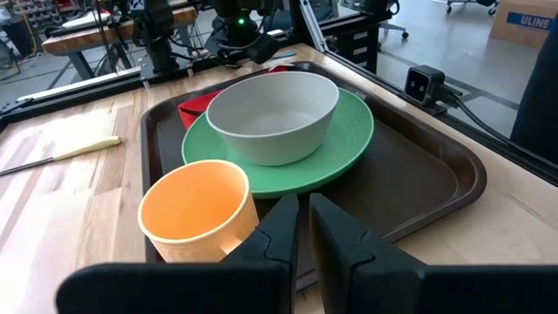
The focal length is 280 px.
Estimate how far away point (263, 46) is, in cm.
57.7
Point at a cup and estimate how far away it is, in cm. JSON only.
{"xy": [200, 209], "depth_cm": 26.5}
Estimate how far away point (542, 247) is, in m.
0.240
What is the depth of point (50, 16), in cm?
452.9
